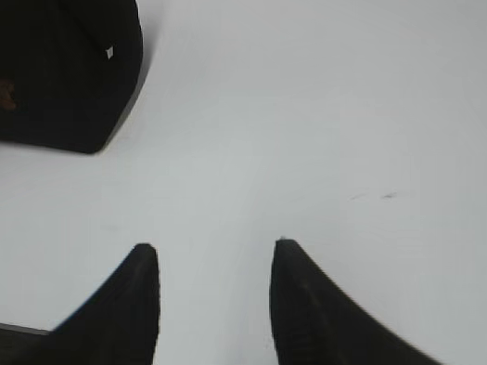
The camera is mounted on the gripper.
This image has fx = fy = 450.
the bag at (44,71) distance (gripper tips): 287 mm
